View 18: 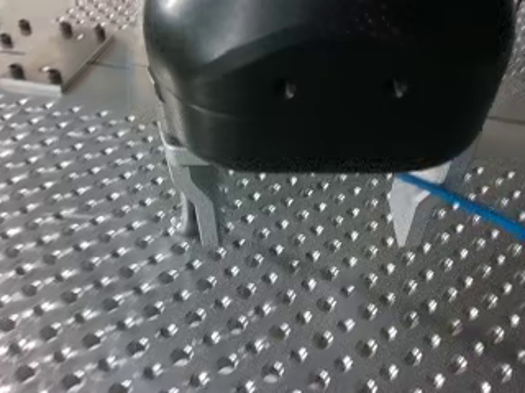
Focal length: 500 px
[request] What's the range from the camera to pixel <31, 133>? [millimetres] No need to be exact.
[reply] 336 millimeters
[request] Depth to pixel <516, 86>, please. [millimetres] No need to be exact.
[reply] 421 millimeters
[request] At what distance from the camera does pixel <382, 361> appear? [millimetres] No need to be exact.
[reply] 221 millimeters
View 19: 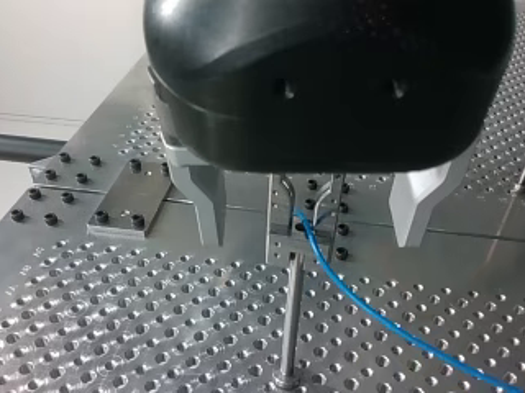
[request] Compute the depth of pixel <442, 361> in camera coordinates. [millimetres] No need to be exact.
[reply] 321 millimeters
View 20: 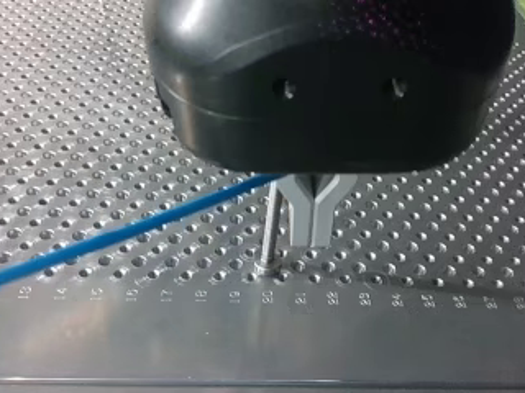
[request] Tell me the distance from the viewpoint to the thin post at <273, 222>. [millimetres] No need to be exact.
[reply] 286 millimeters
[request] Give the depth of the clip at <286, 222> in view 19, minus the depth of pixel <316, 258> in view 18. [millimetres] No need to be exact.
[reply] -35 millimeters
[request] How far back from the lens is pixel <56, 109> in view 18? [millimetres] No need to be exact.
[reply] 358 millimeters
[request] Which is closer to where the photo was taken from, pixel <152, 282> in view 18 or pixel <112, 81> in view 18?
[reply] pixel <152, 282> in view 18
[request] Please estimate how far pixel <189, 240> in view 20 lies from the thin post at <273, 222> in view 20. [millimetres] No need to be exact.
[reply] 70 millimeters
